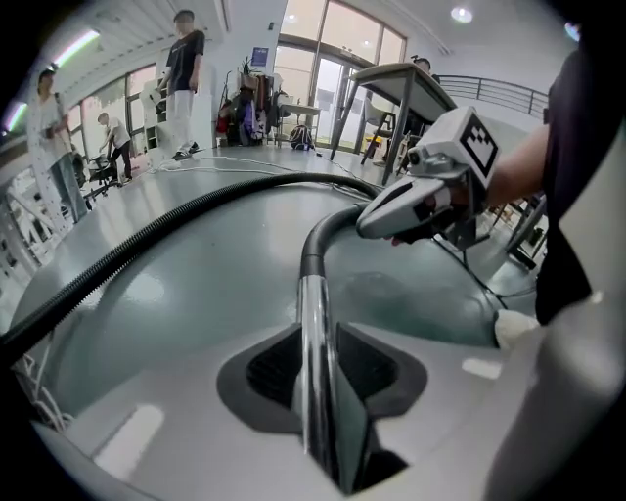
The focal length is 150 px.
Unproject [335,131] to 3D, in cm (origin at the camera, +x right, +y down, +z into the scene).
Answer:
(53.7, -328.8, 342.1)

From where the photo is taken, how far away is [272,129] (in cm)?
262.2

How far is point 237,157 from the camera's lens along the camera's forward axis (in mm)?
1020

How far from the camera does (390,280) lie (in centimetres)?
22.4

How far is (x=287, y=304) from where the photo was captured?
6.71 inches

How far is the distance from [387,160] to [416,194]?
798 millimetres

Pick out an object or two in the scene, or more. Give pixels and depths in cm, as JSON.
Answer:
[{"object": "smooth chrome wand", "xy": [311, 294], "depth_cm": 15.8}]

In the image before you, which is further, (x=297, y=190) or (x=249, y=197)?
(x=297, y=190)

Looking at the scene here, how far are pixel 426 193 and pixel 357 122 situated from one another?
16.519 ft

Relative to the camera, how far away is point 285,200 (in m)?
0.400

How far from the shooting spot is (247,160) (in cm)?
85.4

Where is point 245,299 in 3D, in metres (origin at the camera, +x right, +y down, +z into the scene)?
(-0.088, 0.061, 0.165)

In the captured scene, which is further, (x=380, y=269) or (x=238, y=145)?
(x=238, y=145)

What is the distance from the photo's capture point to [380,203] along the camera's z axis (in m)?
0.188

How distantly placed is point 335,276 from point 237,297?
137 millimetres

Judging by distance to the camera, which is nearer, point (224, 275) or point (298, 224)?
point (224, 275)

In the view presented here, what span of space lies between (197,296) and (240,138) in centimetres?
335.9

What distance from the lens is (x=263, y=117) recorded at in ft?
7.601
